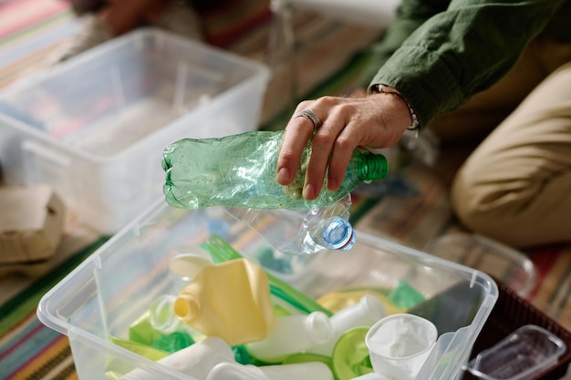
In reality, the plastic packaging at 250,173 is 7.1 centimeters wide.
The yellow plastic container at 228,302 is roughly 8.3 centimeters across.
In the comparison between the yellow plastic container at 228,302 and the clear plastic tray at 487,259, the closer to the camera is the yellow plastic container.
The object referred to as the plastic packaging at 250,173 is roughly 21.4 centimeters long.
